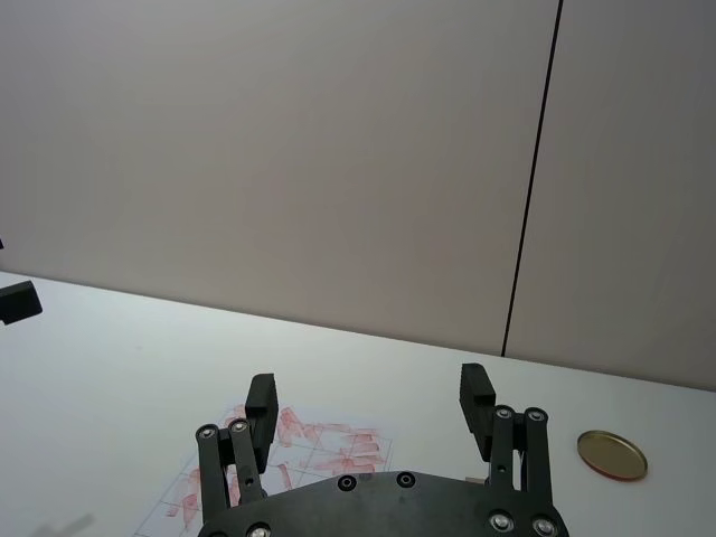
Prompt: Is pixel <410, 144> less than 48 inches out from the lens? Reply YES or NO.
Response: YES.

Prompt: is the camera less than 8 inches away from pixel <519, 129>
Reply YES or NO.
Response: NO.

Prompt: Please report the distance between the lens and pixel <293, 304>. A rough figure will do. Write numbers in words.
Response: Twenty-eight inches.

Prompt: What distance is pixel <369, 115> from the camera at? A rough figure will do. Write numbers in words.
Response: Twenty-two inches.

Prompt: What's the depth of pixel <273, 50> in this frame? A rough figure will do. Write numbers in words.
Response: Twenty-two inches.

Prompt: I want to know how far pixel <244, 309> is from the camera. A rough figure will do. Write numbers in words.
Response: Twenty-nine inches.

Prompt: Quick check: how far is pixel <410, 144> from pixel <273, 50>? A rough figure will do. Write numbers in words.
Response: Eight inches.

